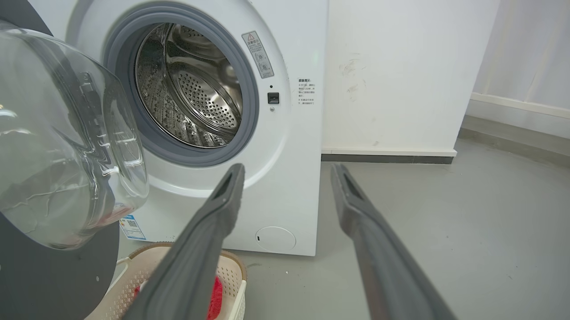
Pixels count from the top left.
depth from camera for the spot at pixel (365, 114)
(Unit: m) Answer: about 1.010 meters
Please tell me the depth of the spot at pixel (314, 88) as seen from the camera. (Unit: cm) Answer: about 39.9 centimeters
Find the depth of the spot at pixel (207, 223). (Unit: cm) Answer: about 8.0 centimeters
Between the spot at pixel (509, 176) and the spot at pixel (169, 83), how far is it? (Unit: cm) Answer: about 152.6 centimeters
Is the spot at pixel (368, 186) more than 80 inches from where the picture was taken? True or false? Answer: false
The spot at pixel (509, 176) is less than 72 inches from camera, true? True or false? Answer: true
